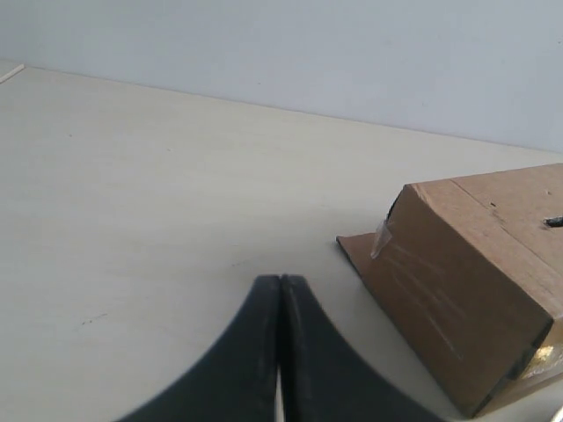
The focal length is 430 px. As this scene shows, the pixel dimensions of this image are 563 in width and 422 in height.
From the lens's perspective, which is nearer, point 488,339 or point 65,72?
point 488,339

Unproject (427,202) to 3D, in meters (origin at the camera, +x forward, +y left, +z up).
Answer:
(0.311, -0.105, -0.008)

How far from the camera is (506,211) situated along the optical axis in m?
0.317

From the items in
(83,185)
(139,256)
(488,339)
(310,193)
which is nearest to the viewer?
(488,339)

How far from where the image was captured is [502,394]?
0.271m

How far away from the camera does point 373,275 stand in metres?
0.363

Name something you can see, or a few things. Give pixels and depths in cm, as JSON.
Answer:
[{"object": "box", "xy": [471, 281], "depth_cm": 27.3}]

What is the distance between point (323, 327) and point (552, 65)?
69.2 cm

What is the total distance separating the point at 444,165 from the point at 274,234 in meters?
0.307

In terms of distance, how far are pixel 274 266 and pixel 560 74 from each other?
53.9 centimetres

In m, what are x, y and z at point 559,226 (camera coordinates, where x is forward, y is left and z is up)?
(0.311, -0.199, -0.025)

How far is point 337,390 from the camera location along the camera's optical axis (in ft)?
0.217

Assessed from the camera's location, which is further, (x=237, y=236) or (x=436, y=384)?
(x=237, y=236)

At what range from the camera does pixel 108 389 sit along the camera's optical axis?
267 millimetres

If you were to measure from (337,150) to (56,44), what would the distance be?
0.432 metres

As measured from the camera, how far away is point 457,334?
284 millimetres

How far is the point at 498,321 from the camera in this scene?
256 mm

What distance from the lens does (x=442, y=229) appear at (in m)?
0.295
